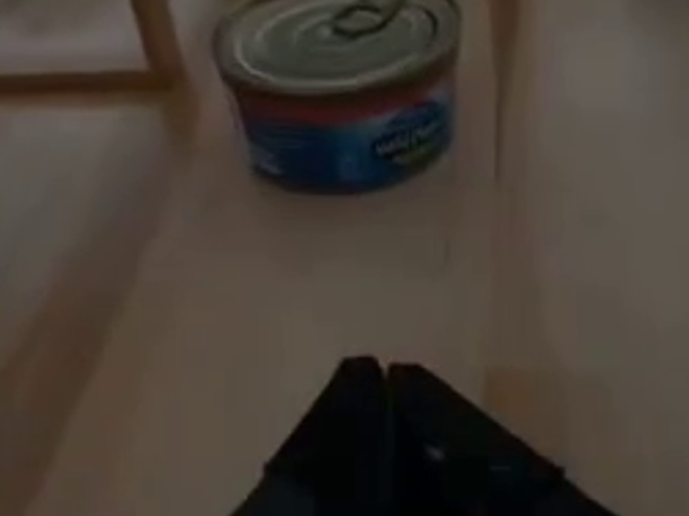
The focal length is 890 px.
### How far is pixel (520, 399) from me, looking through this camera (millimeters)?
227

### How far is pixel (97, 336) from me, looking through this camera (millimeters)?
262

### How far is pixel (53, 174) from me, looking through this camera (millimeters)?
332

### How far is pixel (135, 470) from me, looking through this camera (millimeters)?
223

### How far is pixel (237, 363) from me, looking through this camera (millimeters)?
248

